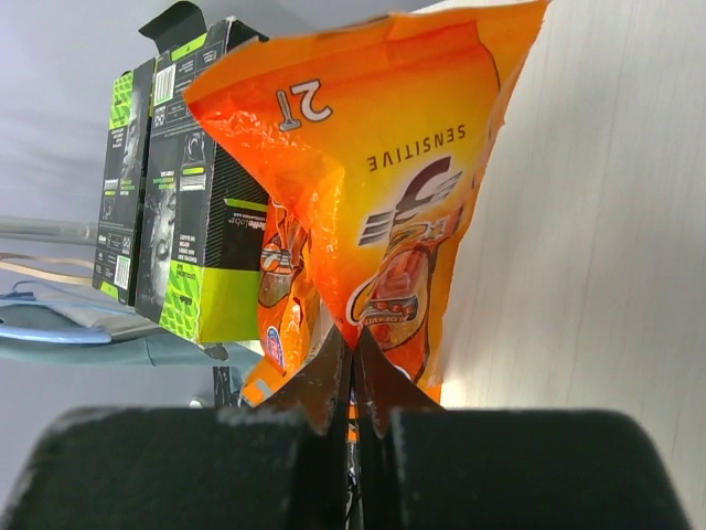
- Distance of the spot at pixel (96,362) relative to the spot at pixel (612,304) in centimetres? Tell me briefly.
- ~49.8 cm
- What is the true 3D distance from the spot at pixel (182,194) to the spot at pixel (65,91) in centimetres? Tell me briefly.
- Somewhere around 33.7 cm.
- Along the optical axis, what's the offset from the spot at pixel (671,371) to the spot at pixel (96,362) in centimetres? Answer in a sentence.
- Depth difference is 33.5 cm.
- What distance is the spot at pixel (65,91) from the camera at in centimetres? Answer in a sentence.
- The camera is 47.0 cm from the spot at pixel (65,91).
- How far away does the spot at pixel (182,194) sit from the point where this was shot in centimetres? Tell me briefly.
- Somewhere near 26.0 cm.
